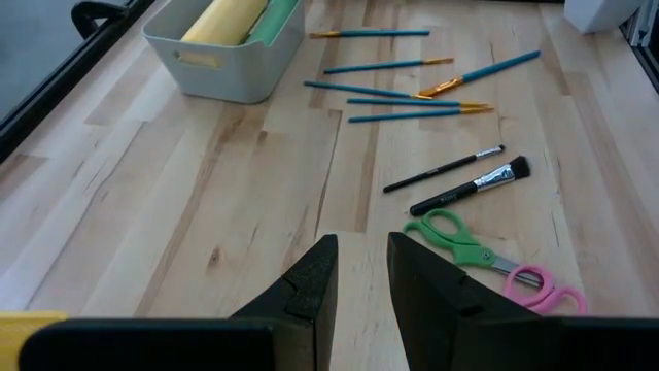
- If each object's y is its pixel distance from the top edge of the image, which is nearer zero, the teal brushes located at (381, 93) or the yellow bottle located at (223, 22)?
- the yellow bottle
- Facing the camera, which way do I nudge the yellow bottle located at (223, 22) so it gets nearer the teal brushes located at (381, 93), my right or left?
- left
- Nudge the teal brushes located at (381, 93) a little leftward in the picture: are the green bottle located at (273, 20) and the teal brushes located at (381, 93) then closer together or further apart?
- closer together
- With 12 o'clock as straight ahead, which is closer to the direction of the grey bin located at (221, 66) for a viewer at the camera looking where it looks: 9 o'clock or 3 o'clock?
- 9 o'clock
